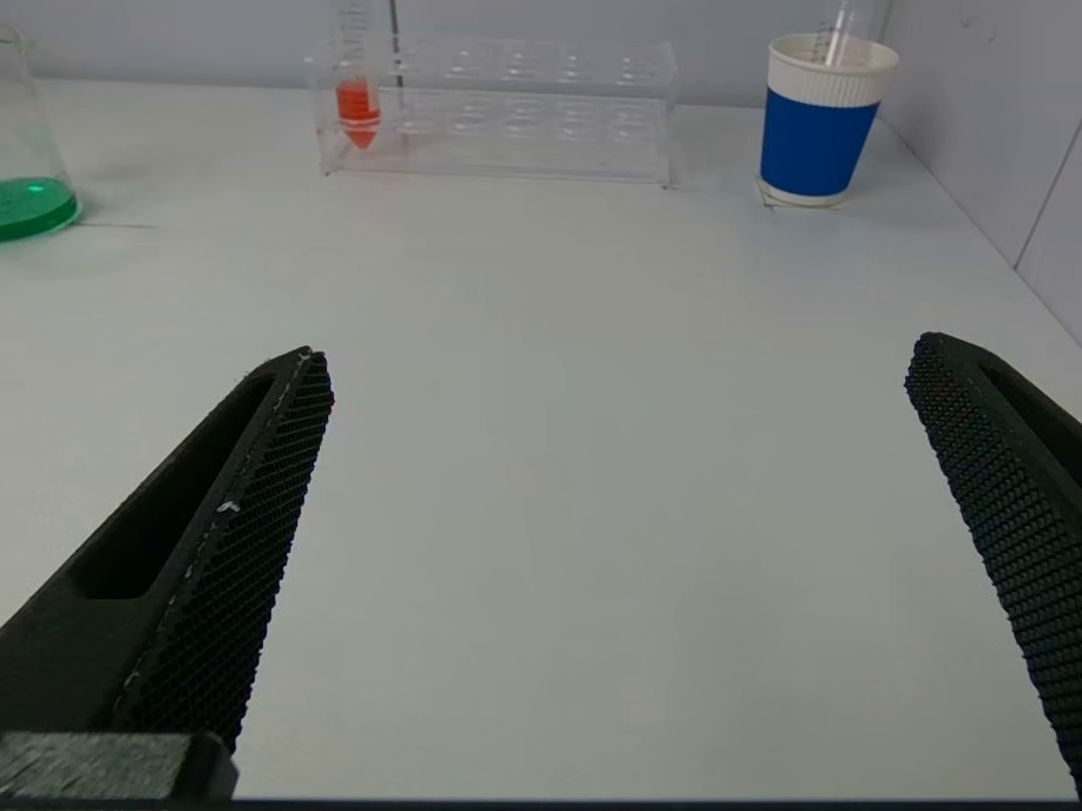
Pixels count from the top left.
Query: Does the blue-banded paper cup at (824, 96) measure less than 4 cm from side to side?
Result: No
